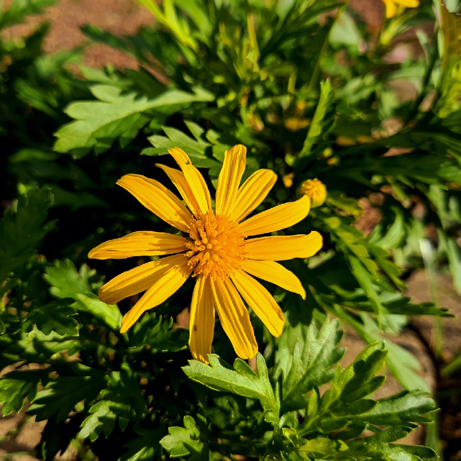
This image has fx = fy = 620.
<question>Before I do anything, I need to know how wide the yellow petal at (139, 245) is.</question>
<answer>0.6 centimeters</answer>
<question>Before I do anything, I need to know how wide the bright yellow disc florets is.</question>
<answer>1.6 centimeters</answer>
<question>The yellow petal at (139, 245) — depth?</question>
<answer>14.4 centimeters</answer>
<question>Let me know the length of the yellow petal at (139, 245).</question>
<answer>2.3 centimeters</answer>
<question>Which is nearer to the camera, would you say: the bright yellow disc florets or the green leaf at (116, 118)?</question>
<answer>the bright yellow disc florets</answer>
